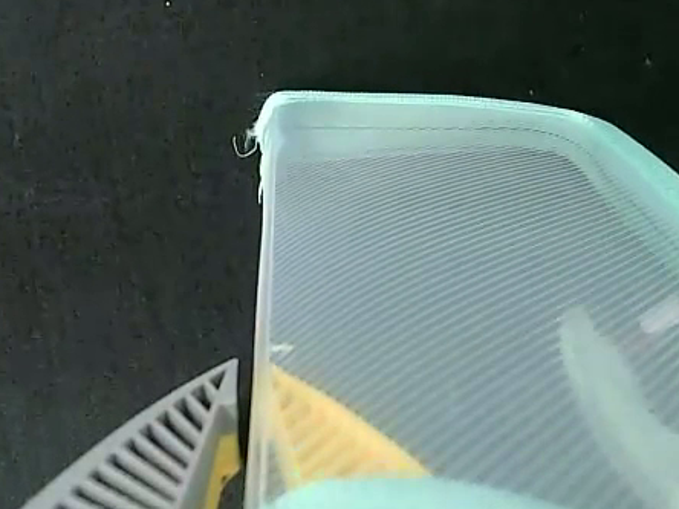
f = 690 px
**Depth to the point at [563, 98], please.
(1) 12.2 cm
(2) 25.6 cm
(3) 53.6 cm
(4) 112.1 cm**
2

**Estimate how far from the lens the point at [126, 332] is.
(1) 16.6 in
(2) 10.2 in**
2

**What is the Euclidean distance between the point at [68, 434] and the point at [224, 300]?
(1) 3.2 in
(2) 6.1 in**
1

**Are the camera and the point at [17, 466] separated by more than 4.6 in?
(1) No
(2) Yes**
2

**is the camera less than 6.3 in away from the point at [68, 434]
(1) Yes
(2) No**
2

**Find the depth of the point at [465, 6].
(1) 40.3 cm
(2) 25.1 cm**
2

